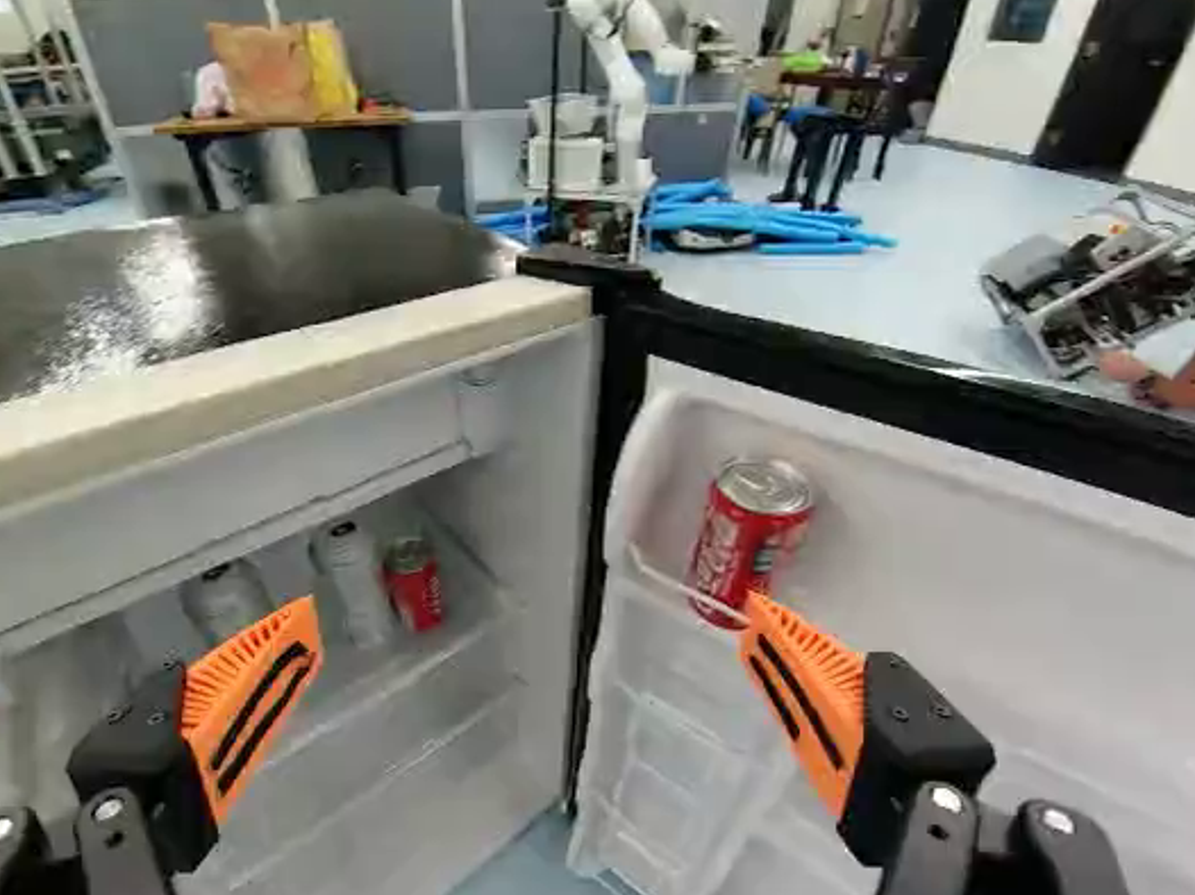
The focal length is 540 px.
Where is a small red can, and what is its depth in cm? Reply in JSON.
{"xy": [410, 566], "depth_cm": 56.2}
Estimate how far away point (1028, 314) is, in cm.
188.7
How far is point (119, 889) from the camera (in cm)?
8.8
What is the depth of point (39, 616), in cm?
32.6
